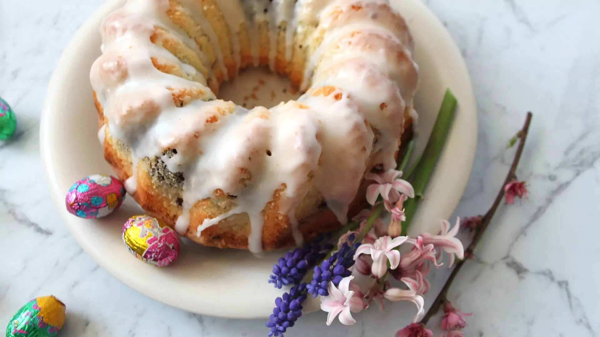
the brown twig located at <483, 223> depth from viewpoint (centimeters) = 44.9
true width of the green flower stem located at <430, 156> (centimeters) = 1.0
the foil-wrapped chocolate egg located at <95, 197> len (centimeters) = 3.6
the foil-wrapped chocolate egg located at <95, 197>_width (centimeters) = 2.5
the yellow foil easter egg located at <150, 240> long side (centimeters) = 3.5
